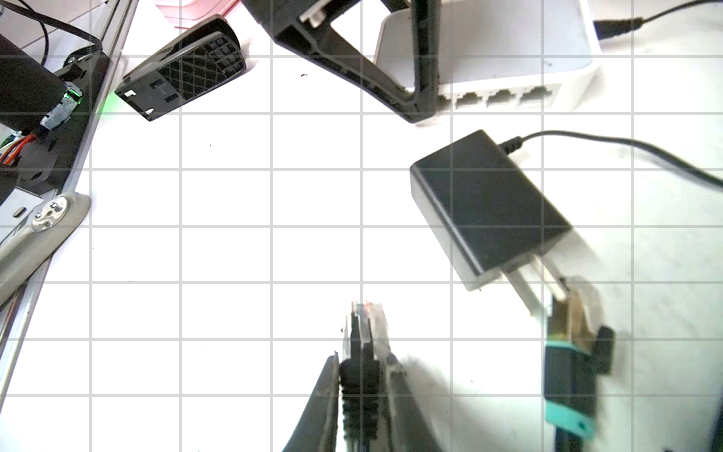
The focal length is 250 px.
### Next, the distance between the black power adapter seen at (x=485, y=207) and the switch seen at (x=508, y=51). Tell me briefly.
It's about 0.081 meters.

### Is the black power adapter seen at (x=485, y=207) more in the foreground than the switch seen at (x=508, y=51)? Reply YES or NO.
YES

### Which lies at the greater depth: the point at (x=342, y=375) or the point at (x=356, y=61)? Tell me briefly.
Probably the point at (x=356, y=61).

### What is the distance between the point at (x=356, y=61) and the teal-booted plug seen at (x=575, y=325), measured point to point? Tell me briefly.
About 0.124 meters, straight-line.

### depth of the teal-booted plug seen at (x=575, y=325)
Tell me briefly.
About 0.081 meters.

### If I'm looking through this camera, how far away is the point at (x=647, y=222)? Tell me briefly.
About 0.097 meters from the camera.

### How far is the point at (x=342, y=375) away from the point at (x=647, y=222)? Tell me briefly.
My estimate is 0.127 meters.

